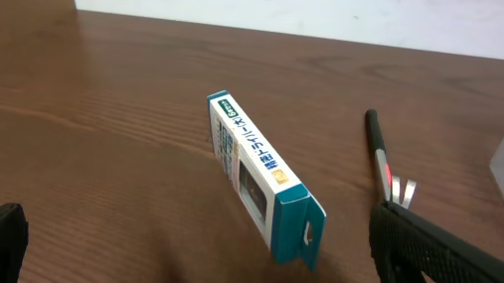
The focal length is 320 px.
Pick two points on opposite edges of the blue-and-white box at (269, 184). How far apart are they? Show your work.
Real size ≈ 16.0 cm
Opposite edges: (217, 92), (315, 263)
Apparent size = √((315 − 217)² + (263 − 92)²) = 197 px
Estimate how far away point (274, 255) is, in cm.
24.1
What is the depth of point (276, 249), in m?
0.233
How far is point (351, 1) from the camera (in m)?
0.540
